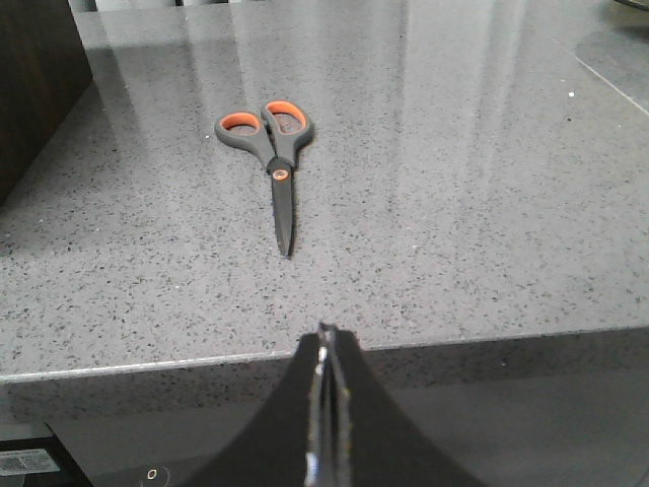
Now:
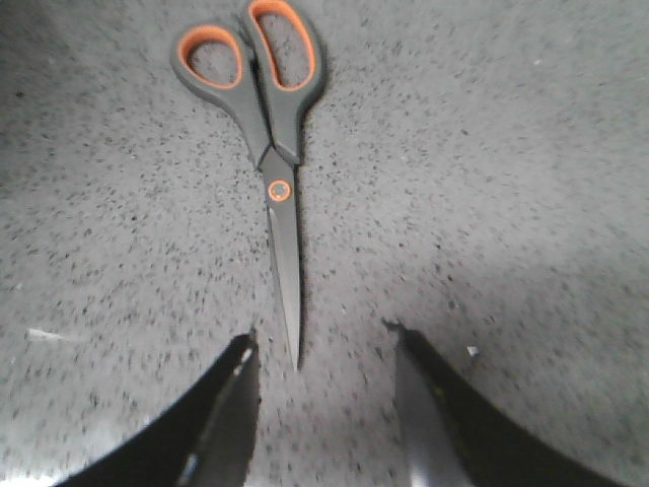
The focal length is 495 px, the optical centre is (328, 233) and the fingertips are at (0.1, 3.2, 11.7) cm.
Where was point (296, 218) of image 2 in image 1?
[291, 189]
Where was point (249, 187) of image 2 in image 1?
[260, 181]
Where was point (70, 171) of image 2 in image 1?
[142, 179]
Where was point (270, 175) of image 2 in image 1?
[274, 169]
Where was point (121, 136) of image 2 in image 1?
[177, 164]
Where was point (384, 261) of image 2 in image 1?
[352, 209]
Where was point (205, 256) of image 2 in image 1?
[228, 211]
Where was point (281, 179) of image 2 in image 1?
[282, 169]
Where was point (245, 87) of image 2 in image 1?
[261, 133]
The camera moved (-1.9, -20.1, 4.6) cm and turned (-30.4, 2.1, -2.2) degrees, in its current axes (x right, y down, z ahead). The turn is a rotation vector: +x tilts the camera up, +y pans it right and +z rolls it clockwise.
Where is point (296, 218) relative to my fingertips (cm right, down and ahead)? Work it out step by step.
In image 1: (291, 189)
Lens distortion: small
Without the rotation = (291, 189) rotated by (30.4, -2.1, 2.2) degrees = (270, -123)
Disparity in y = -123 - 218 = -341 px
Pixels from centre = -123 - 233 = -356 px
Depth = (focal length × move down - pixels from centre × move ahead) / disparity = (495 × (-20.1) - (-356) × 4.6) / (-341) = (-9949.5 - (-1637.6)) / (-341) = -8311.9 / (-341) = 24.4 cm
Right of the camera = (x - centre x) × depth / focal length = (296 - 328) × 24.4 / 495 = -1.6 cm
Down from the camera = (y - centre y) × depth / focal length = (218 - 233) × 24.4 / 495 = -0.7 cm
From the fingertips = (right, down, depth) - fingertips = (-1.6, -0.7, 24.4) - (0.1, 3.2, 11.7) = (-1.7, -3.9, 12.7) cm
Would the fingertips close on that exact spot? no
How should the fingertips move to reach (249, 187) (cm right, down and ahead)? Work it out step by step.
In image 1: (260, 181)
Lens distortion: small
Without the rotation = (260, 181) rotated by (30.4, -2.1, 2.2) degrees = (231, -137)
Disparity in y = -137 - 187 = -324 px
Pixels from centre = -137 - 233 = -370 px
Depth = (focal length × move down - pixels from centre × move ahead) / disparity = (495 × (-20.1) - (-370) × 4.6) / (-324) = (-9949.5 - (-1702)) / (-324) = -8247.5 / (-324) = 25.5 cm
Right of the camera = (x - centre x) × depth / focal length = (249 - 328) × 25.5 / 495 = -4.1 cm
Down from the camera = (y - centre y) × depth / focal length = (187 - 233) × 25.5 / 495 = -2.4 cm
From the fingertips = (right, down, depth) - fingertips = (-4.1, -2.4, 25.5) - (0.1, 3.2, 11.7) = (-4.2, -5.6, 13.8) cm
Would the fingertips close on that exact spot? no
